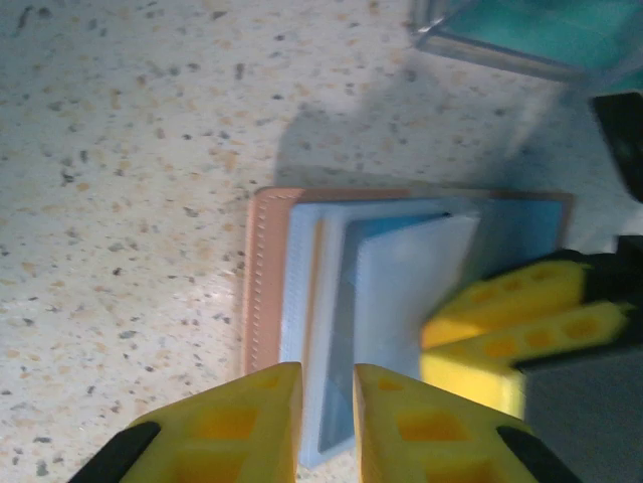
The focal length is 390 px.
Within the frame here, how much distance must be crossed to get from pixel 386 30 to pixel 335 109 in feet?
0.098

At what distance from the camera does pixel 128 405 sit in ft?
0.397

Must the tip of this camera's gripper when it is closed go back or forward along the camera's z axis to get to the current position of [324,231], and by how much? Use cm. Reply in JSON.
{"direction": "forward", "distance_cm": 2.9}

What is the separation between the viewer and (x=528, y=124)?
0.534 ft

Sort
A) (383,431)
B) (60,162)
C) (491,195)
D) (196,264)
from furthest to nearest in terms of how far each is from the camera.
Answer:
(491,195) → (196,264) → (60,162) → (383,431)

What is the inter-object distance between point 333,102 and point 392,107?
23 millimetres

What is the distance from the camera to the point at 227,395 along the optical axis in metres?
0.074

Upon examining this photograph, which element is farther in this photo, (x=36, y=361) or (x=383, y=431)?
(x=36, y=361)

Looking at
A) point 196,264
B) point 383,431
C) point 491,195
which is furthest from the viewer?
point 491,195

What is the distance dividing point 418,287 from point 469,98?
7.3 centimetres

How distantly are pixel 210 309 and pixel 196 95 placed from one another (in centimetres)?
6.4

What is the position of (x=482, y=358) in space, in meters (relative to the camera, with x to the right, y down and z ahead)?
(0.050, 0.036, 0.121)

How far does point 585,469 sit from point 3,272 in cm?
16.5

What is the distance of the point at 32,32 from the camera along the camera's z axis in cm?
8.6

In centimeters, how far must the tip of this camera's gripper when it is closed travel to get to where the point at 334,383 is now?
5.1

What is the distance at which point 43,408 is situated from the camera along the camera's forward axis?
0.362 ft

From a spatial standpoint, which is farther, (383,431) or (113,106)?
(113,106)

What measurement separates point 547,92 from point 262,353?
6.12 inches

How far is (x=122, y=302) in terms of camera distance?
11.2cm

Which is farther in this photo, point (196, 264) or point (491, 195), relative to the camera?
point (491, 195)

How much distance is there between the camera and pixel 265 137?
0.380ft

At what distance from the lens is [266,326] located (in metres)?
0.134

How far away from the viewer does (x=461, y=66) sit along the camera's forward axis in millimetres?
139

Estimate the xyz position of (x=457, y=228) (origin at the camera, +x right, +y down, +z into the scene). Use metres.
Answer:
(0.052, -0.005, 0.150)

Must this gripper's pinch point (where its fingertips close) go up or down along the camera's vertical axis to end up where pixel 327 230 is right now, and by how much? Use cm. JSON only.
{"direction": "up", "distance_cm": 3.7}

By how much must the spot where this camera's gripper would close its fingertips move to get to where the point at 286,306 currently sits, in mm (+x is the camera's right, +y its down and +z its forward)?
(-13, -12, 40)

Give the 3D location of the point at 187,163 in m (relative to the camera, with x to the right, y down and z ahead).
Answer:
(-0.037, -0.022, 0.109)
